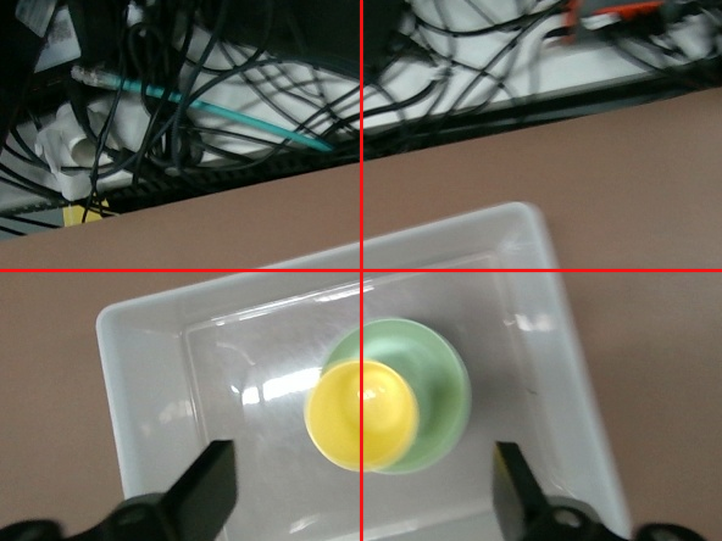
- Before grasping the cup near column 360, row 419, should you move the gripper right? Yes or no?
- No.
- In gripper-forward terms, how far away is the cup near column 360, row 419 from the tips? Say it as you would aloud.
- Six inches.
